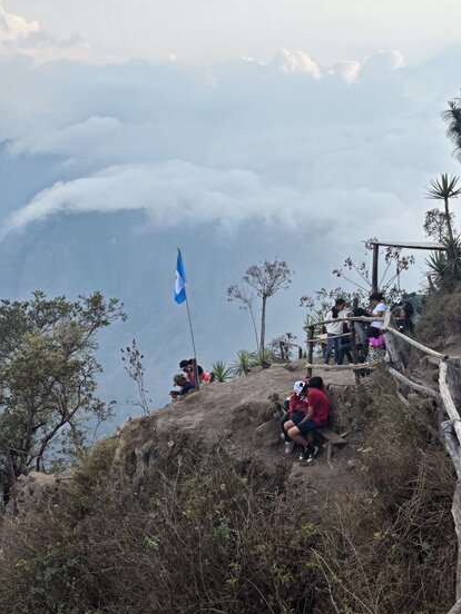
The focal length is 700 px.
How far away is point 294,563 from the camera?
640cm

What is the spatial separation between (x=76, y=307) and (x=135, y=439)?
47.6ft

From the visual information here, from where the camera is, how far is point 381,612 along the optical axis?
5.13 meters

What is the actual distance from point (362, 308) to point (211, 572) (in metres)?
9.05

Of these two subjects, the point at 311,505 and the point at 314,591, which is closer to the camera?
the point at 314,591

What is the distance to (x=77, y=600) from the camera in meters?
7.61

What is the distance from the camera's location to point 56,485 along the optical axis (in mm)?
13767

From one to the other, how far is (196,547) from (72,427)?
609 inches

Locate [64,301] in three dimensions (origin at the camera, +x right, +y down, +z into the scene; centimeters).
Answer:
(-641, -19, 2715)

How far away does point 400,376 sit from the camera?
8.88 meters

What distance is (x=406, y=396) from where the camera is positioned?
8.49m

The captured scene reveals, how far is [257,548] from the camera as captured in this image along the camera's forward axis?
6342 mm

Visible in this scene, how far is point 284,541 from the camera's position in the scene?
6.61 meters

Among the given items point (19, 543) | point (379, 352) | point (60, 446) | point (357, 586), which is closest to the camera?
point (357, 586)

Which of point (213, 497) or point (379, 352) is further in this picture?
point (379, 352)

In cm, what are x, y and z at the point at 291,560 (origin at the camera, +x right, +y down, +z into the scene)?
(56, 231, 645)

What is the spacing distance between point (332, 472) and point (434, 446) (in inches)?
93.8

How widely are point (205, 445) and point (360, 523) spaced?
502 cm

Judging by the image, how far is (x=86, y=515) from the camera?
36.0 feet

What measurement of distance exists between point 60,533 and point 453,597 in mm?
5389

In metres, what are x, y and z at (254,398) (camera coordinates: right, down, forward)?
(0.43, 1.63, 12.48)

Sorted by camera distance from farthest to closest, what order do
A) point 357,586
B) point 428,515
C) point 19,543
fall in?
1. point 19,543
2. point 428,515
3. point 357,586

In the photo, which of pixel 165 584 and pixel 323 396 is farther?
pixel 323 396
